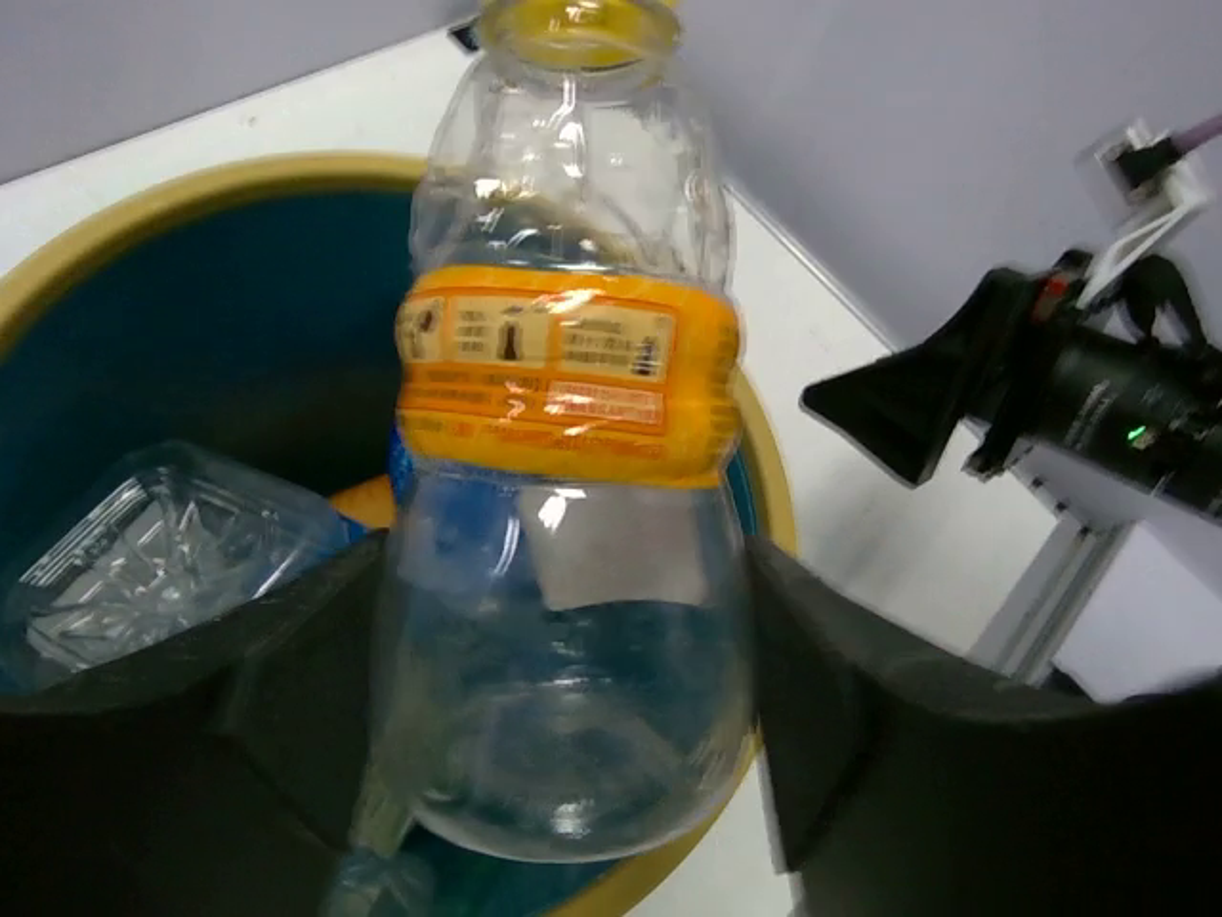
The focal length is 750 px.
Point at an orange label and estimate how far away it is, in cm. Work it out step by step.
Pixel: (579, 377)
Opposite edges: (406, 363), (727, 387)
Apparent span = sqrt((727 - 406)^2 + (387 - 363)^2) = 322 px
Physical span ≈ 4.8 cm
Depth = focal length * physical span / apparent span = 750 * 4.8 / 322 = 11.2 cm
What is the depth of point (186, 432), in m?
0.287
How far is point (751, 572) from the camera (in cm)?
12.8
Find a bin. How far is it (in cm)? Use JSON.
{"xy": [214, 314], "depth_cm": 26.5}
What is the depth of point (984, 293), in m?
0.297
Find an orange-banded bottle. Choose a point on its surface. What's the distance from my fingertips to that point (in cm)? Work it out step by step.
Where the fingertips would meet: at (569, 550), depth ≈ 14.9 cm
Orange-banded bottle: at (562, 682), depth ≈ 11.0 cm
Forward = object depth - fingertip depth = 11.0 - 14.9 = -3.9 cm
Right of the fingertips ≈ 0.0 cm
Down from the fingertips ≈ 1.5 cm
Straight-line distance = sqrt(forward^2 + right^2 + down^2) = sqrt((-3.9)^2 + 0.0^2 + 1.5^2) = 4.2 cm
